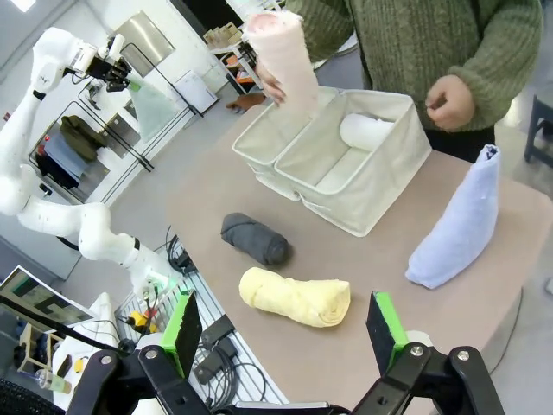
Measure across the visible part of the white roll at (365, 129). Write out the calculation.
Physical span ≈ 8.3 cm
Edge pixels: (360, 149), (369, 116)
Span in the image = √((369 − 360)² + (149 − 116)²) = 34 px
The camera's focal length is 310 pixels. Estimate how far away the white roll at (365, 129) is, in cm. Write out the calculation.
Distance = focal length × physical span ÷ span in the image = 310 × 8.3 ÷ 34 = 75.7 cm
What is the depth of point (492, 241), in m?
0.46
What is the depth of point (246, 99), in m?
3.61
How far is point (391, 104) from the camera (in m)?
0.63
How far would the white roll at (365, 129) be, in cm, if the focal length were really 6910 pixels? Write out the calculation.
Distance = focal length × physical span ÷ span in the image = 6910 × 8.3 ÷ 34 = 1686.9 cm
